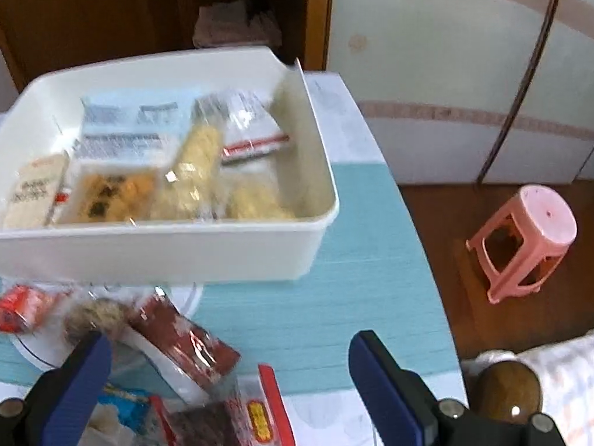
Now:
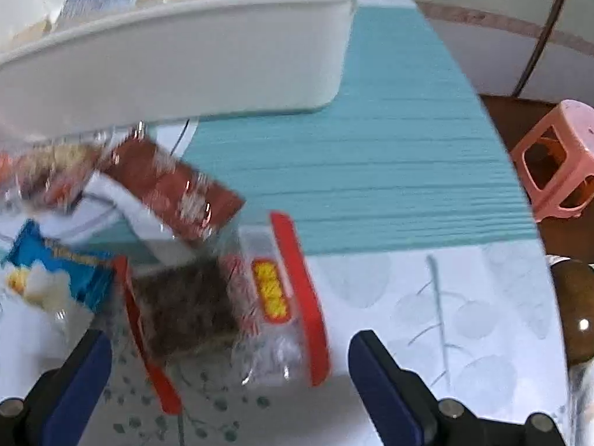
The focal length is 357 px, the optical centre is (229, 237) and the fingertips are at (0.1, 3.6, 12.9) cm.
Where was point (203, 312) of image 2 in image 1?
[217, 438]
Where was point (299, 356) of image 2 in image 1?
out of view
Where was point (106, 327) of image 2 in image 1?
[142, 440]
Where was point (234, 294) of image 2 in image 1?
[236, 424]
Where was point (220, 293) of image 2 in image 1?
[227, 425]
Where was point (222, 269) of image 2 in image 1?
[228, 409]
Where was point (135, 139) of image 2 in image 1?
[158, 304]
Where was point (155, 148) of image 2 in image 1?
[175, 314]
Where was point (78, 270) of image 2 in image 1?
[123, 403]
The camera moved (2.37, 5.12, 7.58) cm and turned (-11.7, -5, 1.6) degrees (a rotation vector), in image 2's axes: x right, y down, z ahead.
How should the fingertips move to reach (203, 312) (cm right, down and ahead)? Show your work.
Same point in image 1: (217, 438)
Lens distortion: significant, but it mostly cancels in the depth
With the camera's turn undone = (217, 438) rotated by (11.7, 5, -1.6) degrees = (252, 351)
Parallax in x = 252 − 203 = 49 px
Pixels from centre = 252 − 229 = 23 px
Depth = (focal length × move right − pixels from centre × move ahead) / parallax = (357 × 2.37 − 23 × 7.58) / 49 = (846.09 − 174.34) / 49 = 671.75 / 49 = 13.7 cm
Right of the camera = (x − centre x) × depth / focal length = (203 − 229) × 13.7 / 357 = -1.0 cm
Down from the camera = (y − centre y) × depth / focal length = (312 − 237) × 13.7 / 357 = 2.9 cm
Offset = (right, down, depth) − fingertips = (-1.0, 2.9, 13.7) − (0.1, 3.6, 12.9) = (-1.1, -0.7, 0.8) cm
Would closing now pinch that exact spot? maybe
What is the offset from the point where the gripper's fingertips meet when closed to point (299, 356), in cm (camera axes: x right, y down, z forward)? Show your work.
Same point in image 1: out of view, so can't triangulate
Depth by eye ≈ 13.6 cm
Right of the camera ≈ 2.8 cm
Down from the camera ≈ 4.8 cm
Offset = (right, down, depth) − fingertips = (2.8, 4.8, 13.6) − (0.1, 3.6, 12.9) = (2.7, 1.2, 0.7) cm
Would closing now pinch that exact spot? maybe
